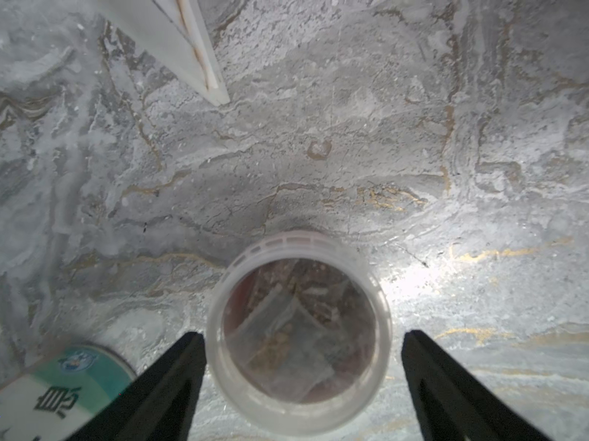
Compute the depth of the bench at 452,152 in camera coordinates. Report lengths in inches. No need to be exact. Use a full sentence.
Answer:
The z-distance from the camera to the bench at 452,152 is 5 inches.
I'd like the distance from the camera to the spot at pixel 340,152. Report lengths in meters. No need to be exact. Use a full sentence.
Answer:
The spot at pixel 340,152 appears at a camera distance of 0.14 meters.
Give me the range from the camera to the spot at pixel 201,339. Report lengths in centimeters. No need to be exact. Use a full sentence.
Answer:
The distance between the lens and the spot at pixel 201,339 is 10 centimeters.
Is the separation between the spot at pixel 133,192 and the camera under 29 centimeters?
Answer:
yes
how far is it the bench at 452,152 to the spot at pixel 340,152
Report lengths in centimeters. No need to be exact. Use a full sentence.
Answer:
From the bench at 452,152 to the spot at pixel 340,152 it is 6 centimeters.
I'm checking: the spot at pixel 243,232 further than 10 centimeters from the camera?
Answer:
yes
